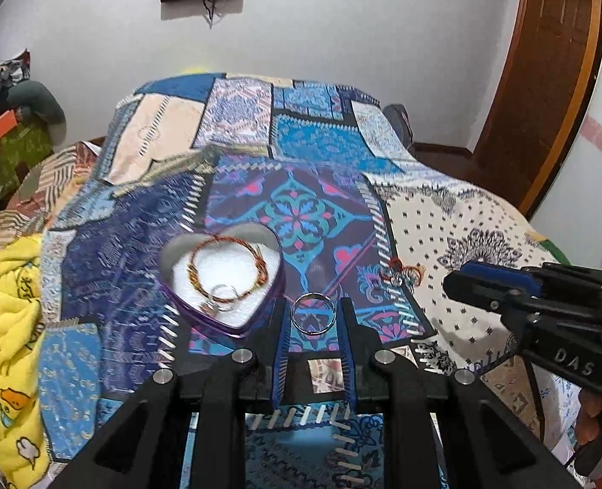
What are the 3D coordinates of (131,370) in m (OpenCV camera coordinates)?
(-0.129, 0.095, 0.152)

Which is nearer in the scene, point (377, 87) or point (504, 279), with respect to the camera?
point (504, 279)

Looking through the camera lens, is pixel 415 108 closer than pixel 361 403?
No

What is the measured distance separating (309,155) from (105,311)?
415 millimetres

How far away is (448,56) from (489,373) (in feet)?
6.14

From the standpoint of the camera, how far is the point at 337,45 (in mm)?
1108

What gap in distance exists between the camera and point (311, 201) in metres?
0.27

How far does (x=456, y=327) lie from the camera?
0.21m

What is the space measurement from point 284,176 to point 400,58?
149.8 centimetres

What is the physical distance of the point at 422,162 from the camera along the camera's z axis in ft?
5.38

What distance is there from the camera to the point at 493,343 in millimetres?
186

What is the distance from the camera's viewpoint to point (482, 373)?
0.17 m

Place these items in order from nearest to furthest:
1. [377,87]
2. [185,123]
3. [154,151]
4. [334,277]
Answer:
[334,277], [154,151], [185,123], [377,87]

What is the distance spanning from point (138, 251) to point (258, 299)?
0.441ft

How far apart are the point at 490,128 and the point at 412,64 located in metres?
0.85

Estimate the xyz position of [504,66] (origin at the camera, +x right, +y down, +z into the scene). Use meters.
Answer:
(1.490, -1.329, 1.161)

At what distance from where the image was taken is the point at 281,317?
0.10 metres

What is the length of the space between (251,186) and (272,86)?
1.707 feet

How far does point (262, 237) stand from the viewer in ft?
0.70

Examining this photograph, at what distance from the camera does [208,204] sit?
0.855 feet

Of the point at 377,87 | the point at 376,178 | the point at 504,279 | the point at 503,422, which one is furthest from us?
the point at 377,87

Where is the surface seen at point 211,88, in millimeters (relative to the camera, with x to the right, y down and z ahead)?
(-244, -410, 581)

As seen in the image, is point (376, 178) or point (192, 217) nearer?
point (192, 217)
